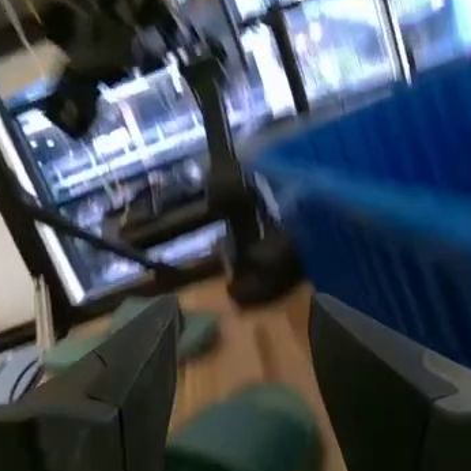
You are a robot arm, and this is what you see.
To center on the green slide at pixel (247,426), the arm must translate right.
Along the tool axis, the green slide at pixel (247,426) sits beyond the tool tip by 5.7 inches.
